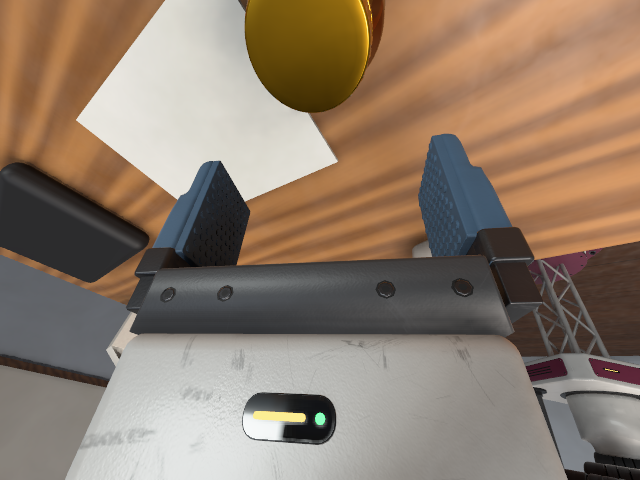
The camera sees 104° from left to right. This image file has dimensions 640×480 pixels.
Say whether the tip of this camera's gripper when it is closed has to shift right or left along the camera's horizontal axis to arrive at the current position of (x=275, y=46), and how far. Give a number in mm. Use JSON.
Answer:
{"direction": "left", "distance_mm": 19}

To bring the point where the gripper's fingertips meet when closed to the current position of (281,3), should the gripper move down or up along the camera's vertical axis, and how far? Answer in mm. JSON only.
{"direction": "up", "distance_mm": 49}

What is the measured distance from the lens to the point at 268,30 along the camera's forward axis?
0.091 meters

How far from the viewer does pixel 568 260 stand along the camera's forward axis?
3.692 ft

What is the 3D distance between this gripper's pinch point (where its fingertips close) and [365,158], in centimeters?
12.8

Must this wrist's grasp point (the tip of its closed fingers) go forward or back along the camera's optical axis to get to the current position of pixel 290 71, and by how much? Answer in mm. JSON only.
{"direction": "back", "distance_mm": 28}

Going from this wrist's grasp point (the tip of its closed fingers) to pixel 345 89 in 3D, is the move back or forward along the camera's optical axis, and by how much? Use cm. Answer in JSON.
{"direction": "back", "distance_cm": 2.6}

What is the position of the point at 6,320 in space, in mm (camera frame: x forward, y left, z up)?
(1543, 1925, -494)

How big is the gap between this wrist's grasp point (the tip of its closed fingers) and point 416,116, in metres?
0.126

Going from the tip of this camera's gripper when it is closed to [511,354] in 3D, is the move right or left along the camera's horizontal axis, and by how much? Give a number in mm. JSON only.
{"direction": "right", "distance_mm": 36}

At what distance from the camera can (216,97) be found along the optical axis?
0.214 m

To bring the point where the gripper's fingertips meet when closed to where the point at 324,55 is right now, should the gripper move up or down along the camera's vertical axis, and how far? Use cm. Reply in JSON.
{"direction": "up", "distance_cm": 3.9}

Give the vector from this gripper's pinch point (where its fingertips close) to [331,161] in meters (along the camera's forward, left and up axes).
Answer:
(0.117, -0.009, 0.046)

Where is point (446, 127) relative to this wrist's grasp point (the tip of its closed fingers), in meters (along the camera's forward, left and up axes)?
(0.077, -0.101, 0.061)

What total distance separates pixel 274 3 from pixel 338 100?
0.038m

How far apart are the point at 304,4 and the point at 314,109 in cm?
3.4

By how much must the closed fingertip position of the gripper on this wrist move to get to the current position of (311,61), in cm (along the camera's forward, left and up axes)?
(-3.1, 0.6, 3.8)

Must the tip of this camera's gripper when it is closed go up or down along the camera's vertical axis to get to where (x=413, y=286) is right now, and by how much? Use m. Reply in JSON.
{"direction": "down", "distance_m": 0.042}

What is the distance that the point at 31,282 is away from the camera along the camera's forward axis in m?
1.664

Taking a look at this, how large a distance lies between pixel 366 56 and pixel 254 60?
0.143 ft
